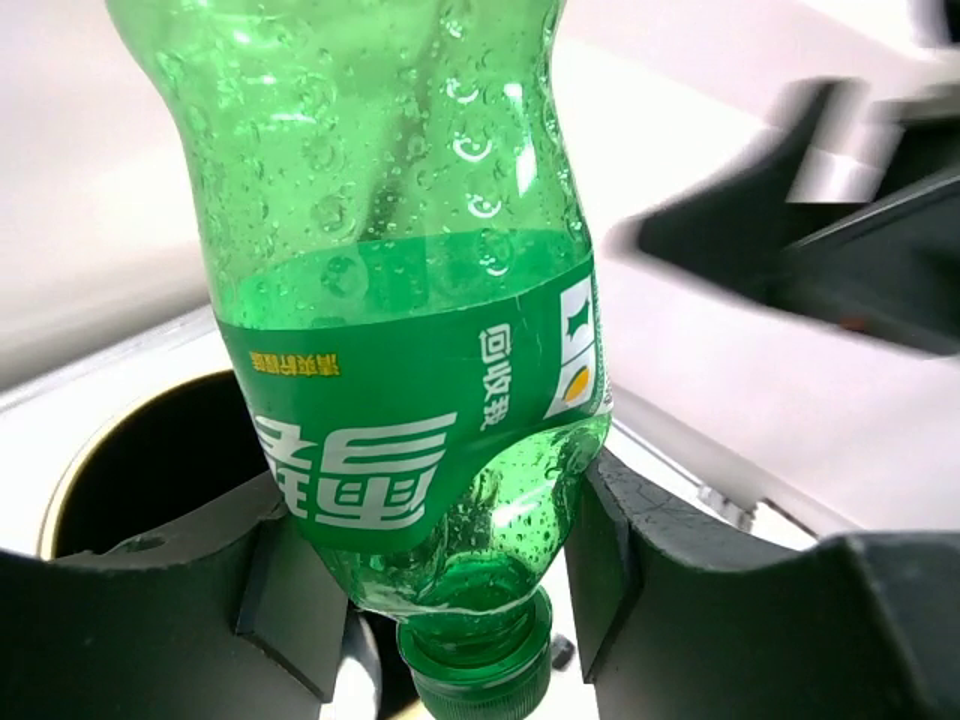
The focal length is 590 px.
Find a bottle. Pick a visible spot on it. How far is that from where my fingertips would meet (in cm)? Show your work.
Where the fingertips would meet: pixel (461, 432), depth ≈ 14.9 cm
Bottle: pixel (398, 255), depth ≈ 7.5 cm
Ahead = object depth - fingertip depth = 7.5 - 14.9 = -7.4 cm
Right of the fingertips ≈ -0.5 cm
Down from the fingertips ≈ -3.1 cm
Total distance = √(ahead² + right² + down²) = √((-7.4)² + (-0.5)² + (-3.1)²) = 8.0 cm
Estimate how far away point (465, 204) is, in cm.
7.6
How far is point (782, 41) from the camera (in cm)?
65.1
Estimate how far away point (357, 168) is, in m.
0.073
